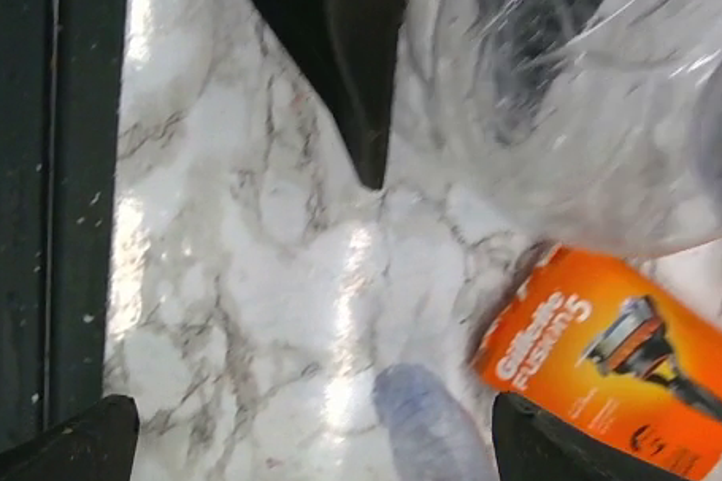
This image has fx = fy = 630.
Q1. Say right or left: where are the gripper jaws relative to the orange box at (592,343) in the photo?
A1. left

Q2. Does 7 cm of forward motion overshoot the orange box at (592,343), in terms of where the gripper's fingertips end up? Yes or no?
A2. No.

